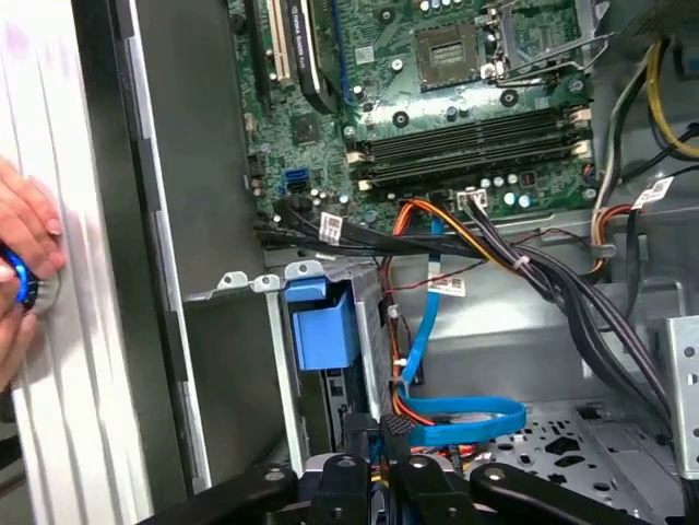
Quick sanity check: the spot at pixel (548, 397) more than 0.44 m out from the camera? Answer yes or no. no
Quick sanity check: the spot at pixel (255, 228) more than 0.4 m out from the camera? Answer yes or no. no
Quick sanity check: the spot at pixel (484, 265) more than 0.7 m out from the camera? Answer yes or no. no
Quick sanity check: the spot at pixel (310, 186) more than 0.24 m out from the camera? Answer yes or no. yes
